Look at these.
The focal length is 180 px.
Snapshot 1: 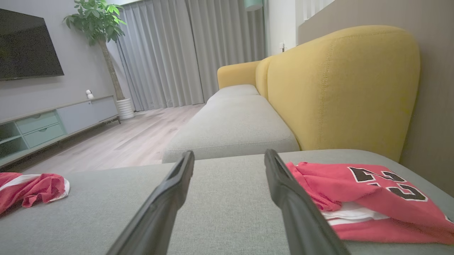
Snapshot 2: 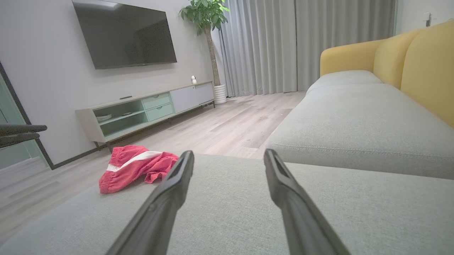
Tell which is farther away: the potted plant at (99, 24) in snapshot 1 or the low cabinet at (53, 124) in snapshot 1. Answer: potted plant
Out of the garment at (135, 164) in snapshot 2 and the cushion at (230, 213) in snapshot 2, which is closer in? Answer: cushion
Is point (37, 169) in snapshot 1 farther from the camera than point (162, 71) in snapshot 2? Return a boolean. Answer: False
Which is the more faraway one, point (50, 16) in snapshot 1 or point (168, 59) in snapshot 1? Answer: point (168, 59) in snapshot 1
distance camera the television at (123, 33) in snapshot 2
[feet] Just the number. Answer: 6.9
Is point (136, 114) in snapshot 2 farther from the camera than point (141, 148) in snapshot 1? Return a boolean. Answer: True
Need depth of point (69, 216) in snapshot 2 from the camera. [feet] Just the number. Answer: 1.2
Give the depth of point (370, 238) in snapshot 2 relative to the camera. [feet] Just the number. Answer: 0.7
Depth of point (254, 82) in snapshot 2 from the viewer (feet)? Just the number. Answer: 12.9
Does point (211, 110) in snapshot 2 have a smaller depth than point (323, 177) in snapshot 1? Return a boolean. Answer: False
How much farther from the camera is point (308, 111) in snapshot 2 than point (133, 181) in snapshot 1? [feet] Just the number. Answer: 1.2
